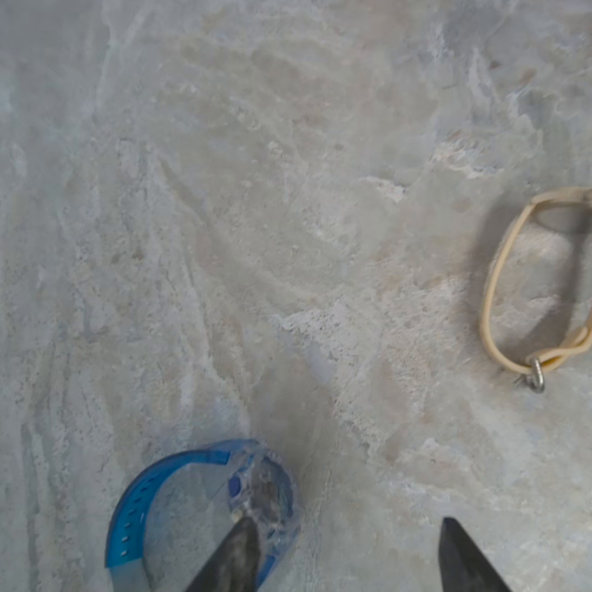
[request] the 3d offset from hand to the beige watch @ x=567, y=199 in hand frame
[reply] 0.086m right, 0.065m up and 0.086m forward in the hand's frame.
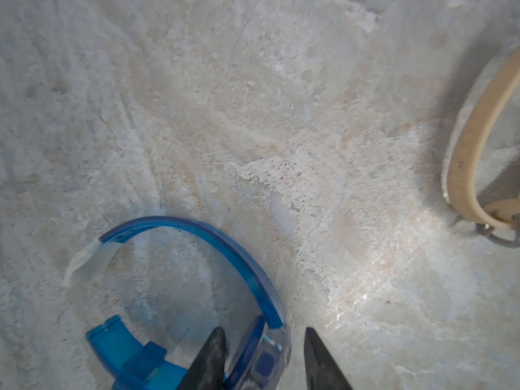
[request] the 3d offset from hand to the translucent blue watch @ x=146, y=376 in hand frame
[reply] 0.052m left, 0.019m down and 0.004m back in the hand's frame.
